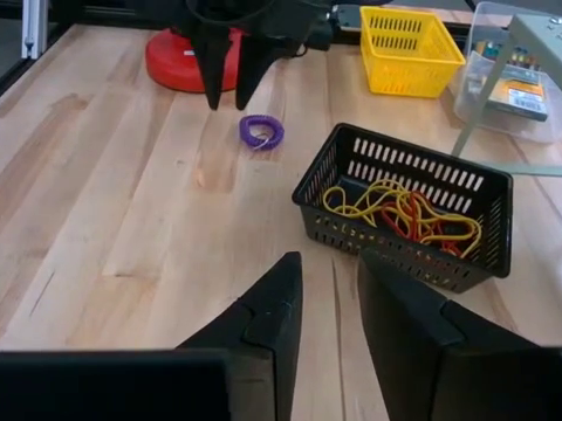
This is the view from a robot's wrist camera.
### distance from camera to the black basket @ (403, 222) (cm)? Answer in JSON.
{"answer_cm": 32.8}

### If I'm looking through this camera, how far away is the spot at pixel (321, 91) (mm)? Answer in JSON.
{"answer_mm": 475}

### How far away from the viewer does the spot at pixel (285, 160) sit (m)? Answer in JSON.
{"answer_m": 0.384}

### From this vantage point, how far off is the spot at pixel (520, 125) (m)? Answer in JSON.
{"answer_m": 0.421}

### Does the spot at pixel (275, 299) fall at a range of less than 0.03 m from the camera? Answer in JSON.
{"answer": false}

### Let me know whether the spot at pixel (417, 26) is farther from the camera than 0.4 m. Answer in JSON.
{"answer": true}

